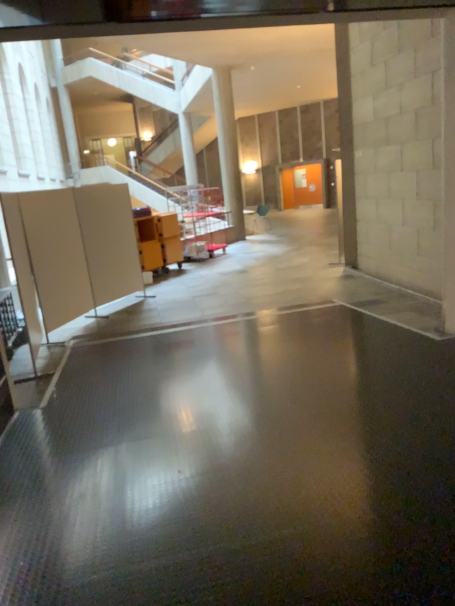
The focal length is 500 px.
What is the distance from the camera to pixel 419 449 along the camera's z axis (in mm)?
2688

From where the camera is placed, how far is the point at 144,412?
12.1 feet

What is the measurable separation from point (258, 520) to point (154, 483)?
0.70 metres

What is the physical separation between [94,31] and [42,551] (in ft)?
11.3

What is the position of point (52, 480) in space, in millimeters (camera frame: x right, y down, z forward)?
(-1012, 1030, 2850)

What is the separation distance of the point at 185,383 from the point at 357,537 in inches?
91.4

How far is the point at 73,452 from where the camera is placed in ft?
10.4

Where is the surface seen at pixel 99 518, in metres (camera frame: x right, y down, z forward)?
(-0.63, 1.07, 2.44)

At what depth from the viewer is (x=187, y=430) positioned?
329 centimetres

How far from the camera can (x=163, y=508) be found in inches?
96.2

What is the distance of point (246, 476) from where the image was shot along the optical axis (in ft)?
8.68

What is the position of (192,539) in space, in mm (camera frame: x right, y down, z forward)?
(-160, 1048, 2180)

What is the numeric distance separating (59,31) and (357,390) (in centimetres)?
342

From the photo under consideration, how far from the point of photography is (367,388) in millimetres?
3600

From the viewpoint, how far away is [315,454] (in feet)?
9.16

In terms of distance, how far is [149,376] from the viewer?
4.47 m

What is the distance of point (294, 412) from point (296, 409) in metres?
0.04

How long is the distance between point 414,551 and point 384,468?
2.04 ft
